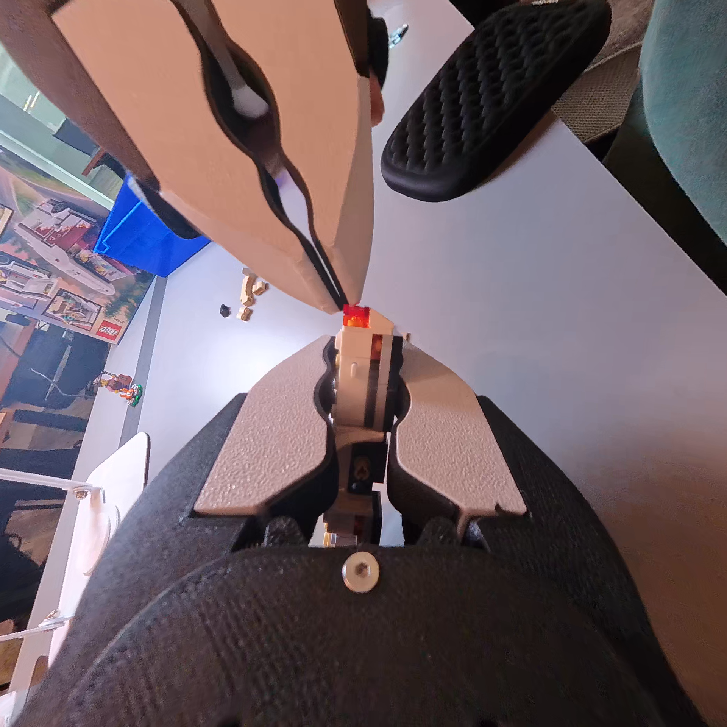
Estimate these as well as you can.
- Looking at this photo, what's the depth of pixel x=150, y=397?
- 434 mm
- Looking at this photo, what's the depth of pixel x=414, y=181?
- 259 mm
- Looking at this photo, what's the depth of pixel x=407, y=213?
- 272 mm
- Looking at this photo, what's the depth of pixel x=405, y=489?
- 71 mm
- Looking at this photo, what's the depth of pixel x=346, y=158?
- 78 mm
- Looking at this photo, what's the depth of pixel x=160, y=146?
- 76 mm
